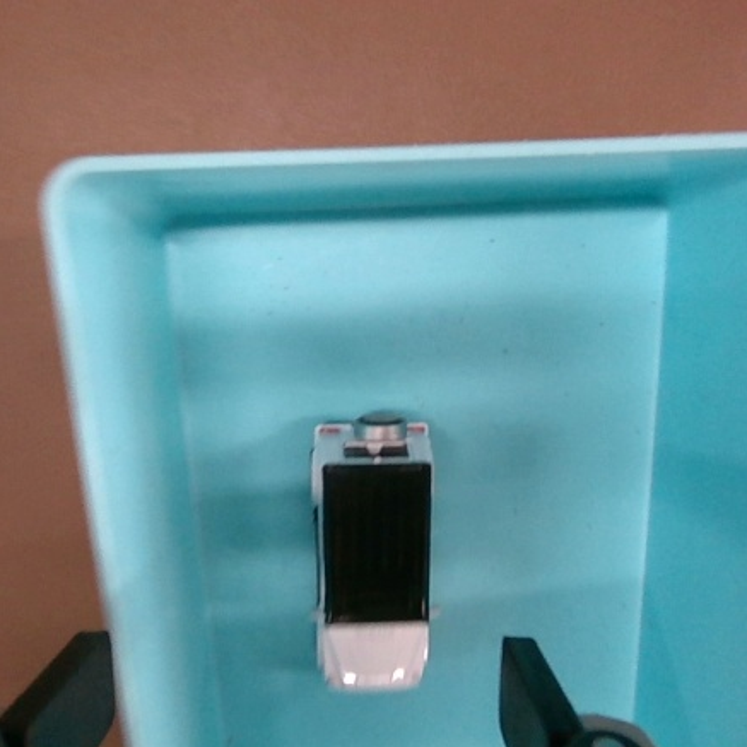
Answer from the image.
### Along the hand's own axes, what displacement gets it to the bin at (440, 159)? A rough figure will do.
Right 3 centimeters, up 13 centimeters, forward 4 centimeters.

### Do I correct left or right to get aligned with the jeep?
Right.

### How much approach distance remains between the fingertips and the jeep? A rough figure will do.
10 centimeters.

